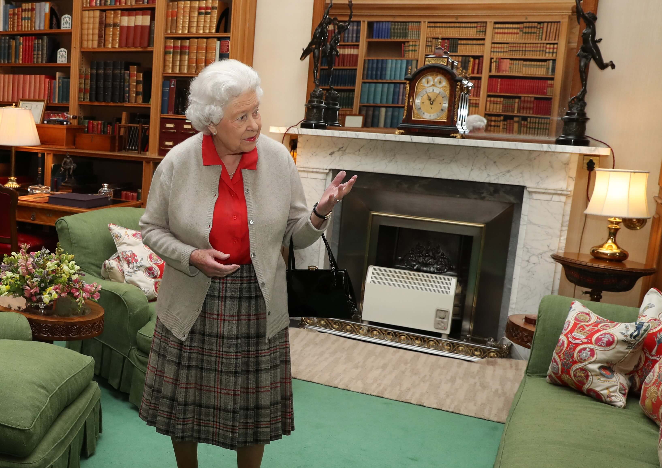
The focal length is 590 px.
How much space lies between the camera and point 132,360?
2498mm

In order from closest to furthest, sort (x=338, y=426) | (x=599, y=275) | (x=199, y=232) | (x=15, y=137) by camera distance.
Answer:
(x=199, y=232) → (x=338, y=426) → (x=599, y=275) → (x=15, y=137)

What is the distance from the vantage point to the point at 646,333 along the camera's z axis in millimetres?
2055

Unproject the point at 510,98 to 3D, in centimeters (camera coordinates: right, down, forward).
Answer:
(107, -81, 351)

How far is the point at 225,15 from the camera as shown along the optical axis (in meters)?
4.20

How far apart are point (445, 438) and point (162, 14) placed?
3430mm

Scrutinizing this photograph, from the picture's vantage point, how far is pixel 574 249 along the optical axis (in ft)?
11.9

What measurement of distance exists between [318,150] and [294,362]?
57.9 inches

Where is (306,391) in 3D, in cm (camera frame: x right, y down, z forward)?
(-12, 78, 292)

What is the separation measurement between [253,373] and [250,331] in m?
0.12

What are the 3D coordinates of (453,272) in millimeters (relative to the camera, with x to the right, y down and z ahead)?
(837, 267, 4031)

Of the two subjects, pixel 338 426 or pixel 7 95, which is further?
pixel 7 95

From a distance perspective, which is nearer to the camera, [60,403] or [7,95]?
[60,403]

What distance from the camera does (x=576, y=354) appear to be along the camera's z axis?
2.15m

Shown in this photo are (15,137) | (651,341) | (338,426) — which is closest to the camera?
(651,341)

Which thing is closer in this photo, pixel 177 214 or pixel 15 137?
pixel 177 214

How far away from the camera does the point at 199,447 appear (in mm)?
2324

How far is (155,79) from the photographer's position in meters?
4.31

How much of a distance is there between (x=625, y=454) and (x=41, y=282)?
208cm

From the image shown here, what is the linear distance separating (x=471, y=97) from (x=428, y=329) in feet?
4.89

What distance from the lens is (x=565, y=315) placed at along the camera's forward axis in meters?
2.36

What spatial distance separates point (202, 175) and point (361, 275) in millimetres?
2640

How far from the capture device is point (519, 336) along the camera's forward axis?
3027 millimetres
